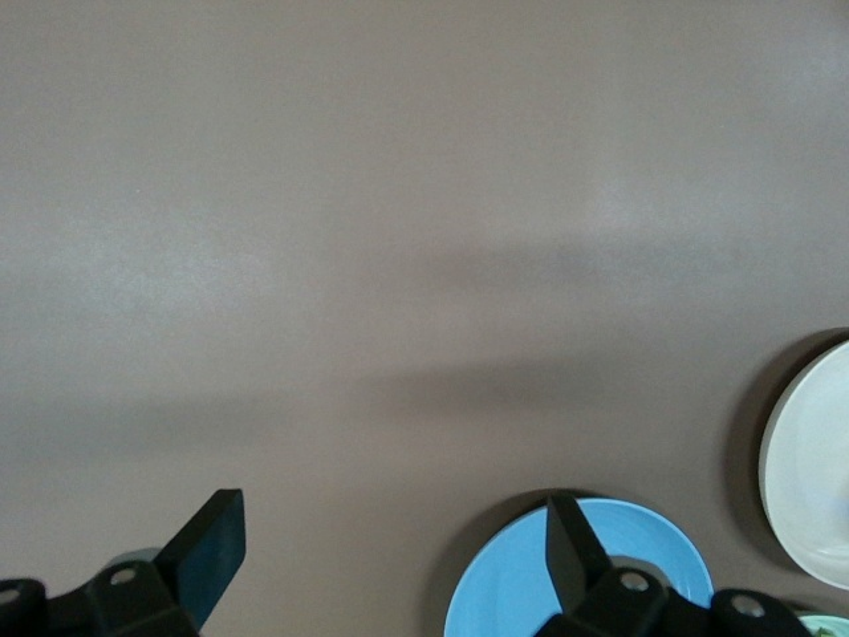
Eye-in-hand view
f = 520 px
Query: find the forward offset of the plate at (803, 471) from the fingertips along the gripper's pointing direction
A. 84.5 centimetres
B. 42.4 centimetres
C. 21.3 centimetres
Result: C
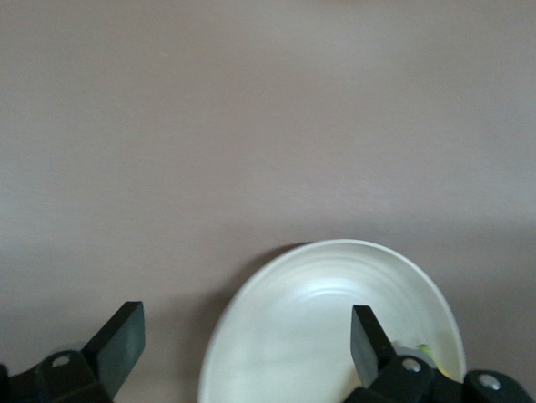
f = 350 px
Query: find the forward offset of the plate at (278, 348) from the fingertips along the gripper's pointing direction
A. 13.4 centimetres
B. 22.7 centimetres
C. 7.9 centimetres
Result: C
